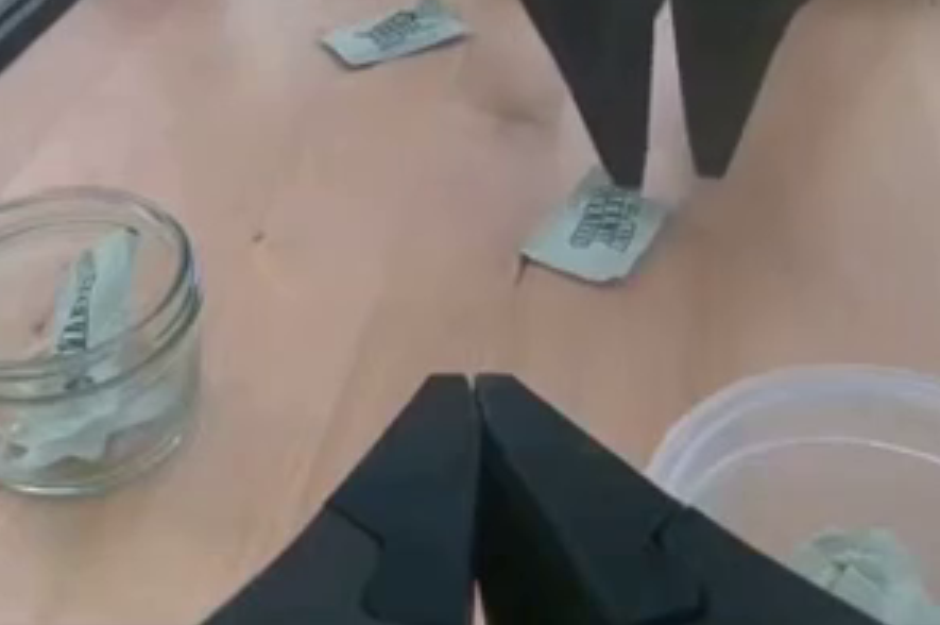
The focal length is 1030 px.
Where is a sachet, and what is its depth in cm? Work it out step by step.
Location: (594, 221)
Opposite edges: (557, 211), (640, 257)
Apparent size = √((640 - 557)² + (257 - 211)²) = 95 px
Actual size ≈ 3.3 cm
Distance from the camera = focal length × actual size / apparent size = 1030 × 3.3 / 95 = 35.8 cm
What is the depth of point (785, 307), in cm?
31.5
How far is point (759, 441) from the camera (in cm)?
21.9
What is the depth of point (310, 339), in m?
0.30
